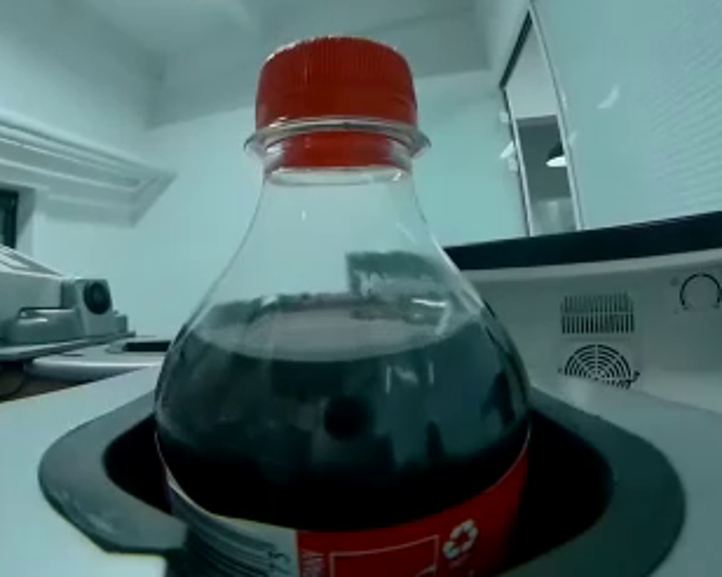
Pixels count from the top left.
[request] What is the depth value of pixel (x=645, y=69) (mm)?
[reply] That's 653 millimeters.
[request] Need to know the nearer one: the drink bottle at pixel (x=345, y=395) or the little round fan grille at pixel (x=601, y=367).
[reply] The drink bottle is closest.
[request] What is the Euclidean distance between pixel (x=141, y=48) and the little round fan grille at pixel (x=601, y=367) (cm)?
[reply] ~355.1 centimeters
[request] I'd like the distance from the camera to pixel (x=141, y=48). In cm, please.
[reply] It's 225.4 centimeters away.
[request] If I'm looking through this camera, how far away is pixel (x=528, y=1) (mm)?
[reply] About 1181 millimeters from the camera.
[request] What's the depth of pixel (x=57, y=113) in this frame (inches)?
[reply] About 67.3 inches.
